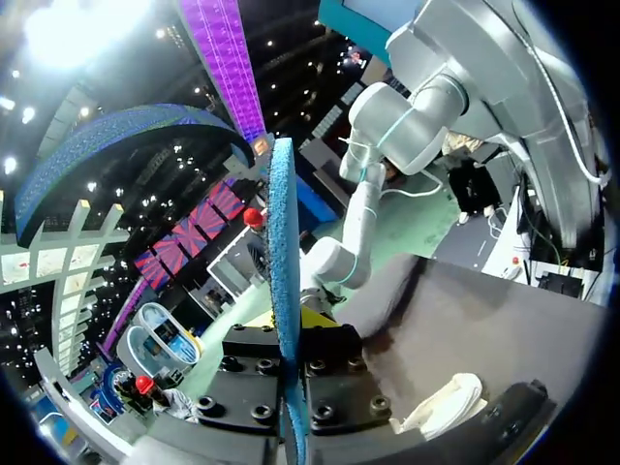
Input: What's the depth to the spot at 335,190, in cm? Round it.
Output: Along the camera's viewing axis, the spot at 335,190 is 612 centimeters out.
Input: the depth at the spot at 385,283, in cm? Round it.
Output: The spot at 385,283 lies at roughly 83 centimeters from the camera.
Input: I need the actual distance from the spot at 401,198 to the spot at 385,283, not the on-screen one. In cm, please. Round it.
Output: In the real scene, the spot at 401,198 and the spot at 385,283 are separated by 349 centimeters, point to point.
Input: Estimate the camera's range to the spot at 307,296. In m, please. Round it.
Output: The distance from the camera to the spot at 307,296 is 0.44 meters.
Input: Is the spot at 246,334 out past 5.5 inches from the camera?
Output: No
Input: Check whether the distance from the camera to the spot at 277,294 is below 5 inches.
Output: Yes
